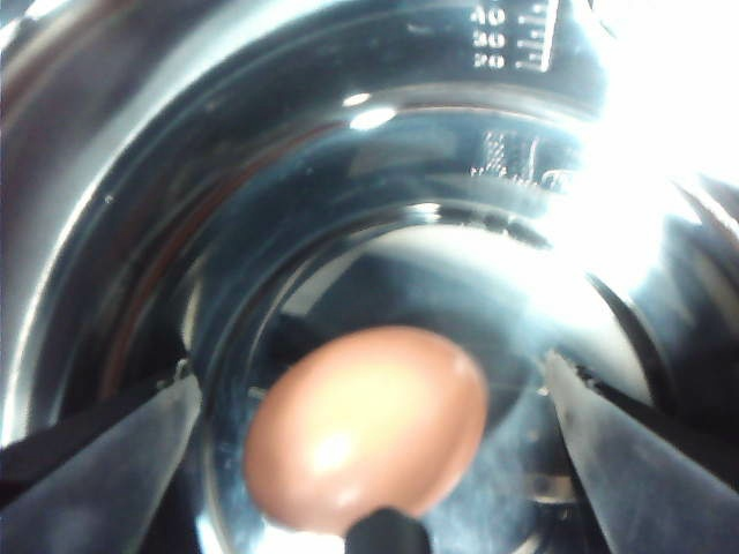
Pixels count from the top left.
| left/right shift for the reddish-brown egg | Left by 2 millimetres |
